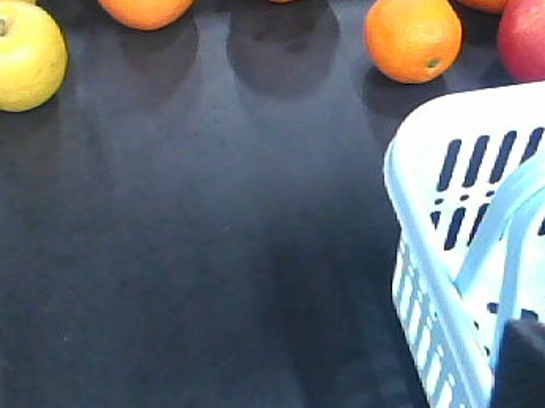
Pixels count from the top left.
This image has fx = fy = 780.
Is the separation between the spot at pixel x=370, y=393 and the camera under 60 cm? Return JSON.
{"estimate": true}

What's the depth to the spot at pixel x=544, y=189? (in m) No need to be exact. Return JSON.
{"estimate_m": 0.29}

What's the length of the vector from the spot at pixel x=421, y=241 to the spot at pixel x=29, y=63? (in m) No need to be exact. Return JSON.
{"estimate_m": 0.33}

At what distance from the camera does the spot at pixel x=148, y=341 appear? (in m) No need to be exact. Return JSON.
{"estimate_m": 0.49}

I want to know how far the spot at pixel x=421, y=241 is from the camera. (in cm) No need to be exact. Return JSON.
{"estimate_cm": 37}

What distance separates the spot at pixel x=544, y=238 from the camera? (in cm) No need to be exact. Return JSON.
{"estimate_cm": 53}

